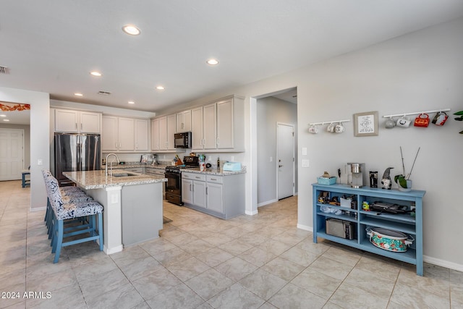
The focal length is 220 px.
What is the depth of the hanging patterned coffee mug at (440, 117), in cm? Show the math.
Opposite edges: (444, 111), (436, 125)
Physical size ≈ 17.1 cm
Size in pixels = √((444 - 436)² + (125 - 111)²) = 16 px
Distance = focal length · physical size / size in pixels = 220 · 17.1 / 16 = 235.1 cm
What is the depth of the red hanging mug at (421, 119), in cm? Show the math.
Opposite edges: (413, 121), (429, 121)
Physical size ≈ 17.8 cm
Size in pixels = 429 - 413 = 16 px
Distance = focal length · physical size / size in pixels = 220 · 17.8 / 16 = 244.8 cm
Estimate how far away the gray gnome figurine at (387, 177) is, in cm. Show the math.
Opposite edges: (388, 167), (386, 189)
Physical size ≈ 25.8 cm
Size in pixels = √((388 - 386)² + (189 - 167)²) = 22 px
Distance = focal length · physical size / size in pixels = 220 · 25.8 / 22 = 258.0 cm
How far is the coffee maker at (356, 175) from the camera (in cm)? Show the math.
Opposite edges: (355, 162), (355, 187)
Physical size ≈ 31.7 cm
Size in pixels = 187 - 162 = 25 px
Distance = focal length · physical size / size in pixels = 220 · 31.7 / 25 = 279.0 cm
